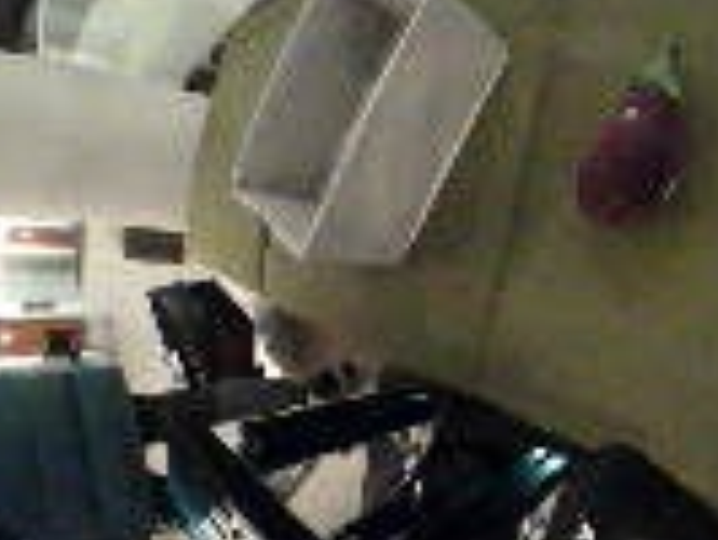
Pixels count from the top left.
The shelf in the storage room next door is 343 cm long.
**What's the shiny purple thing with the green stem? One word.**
Eggplant

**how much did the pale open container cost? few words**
Can't tell from the photo.

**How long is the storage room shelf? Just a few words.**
343 cm

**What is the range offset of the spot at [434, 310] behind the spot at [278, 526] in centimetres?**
18.6 centimeters.

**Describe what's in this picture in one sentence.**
A blurry, tilted view of a tabletop with a pale open container and a purple eggplant on it, with dark gripper parts along the bottom edge.

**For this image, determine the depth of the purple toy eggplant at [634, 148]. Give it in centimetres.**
It's 27.4 centimeters away.

